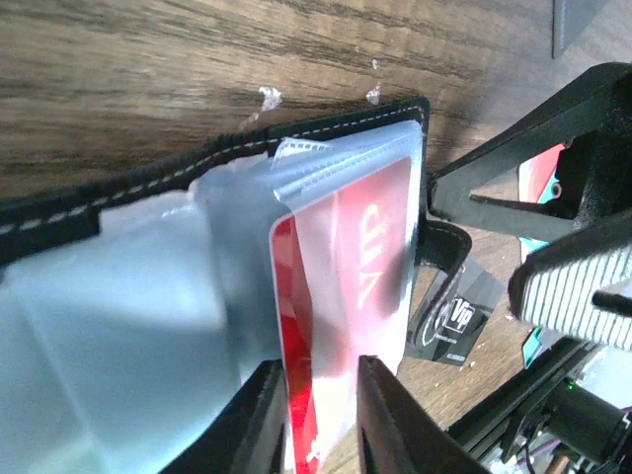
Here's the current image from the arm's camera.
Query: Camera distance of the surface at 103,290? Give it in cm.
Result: about 6.5 centimeters
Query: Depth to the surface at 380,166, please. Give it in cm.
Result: about 9.8 centimeters
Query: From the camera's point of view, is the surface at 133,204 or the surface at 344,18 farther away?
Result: the surface at 344,18
